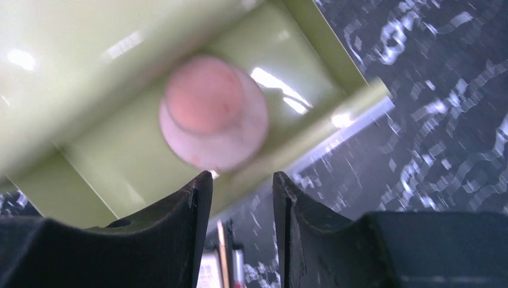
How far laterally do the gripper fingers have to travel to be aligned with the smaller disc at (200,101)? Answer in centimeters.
Left 3.1 centimeters.

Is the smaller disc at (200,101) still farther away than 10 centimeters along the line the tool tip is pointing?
No.

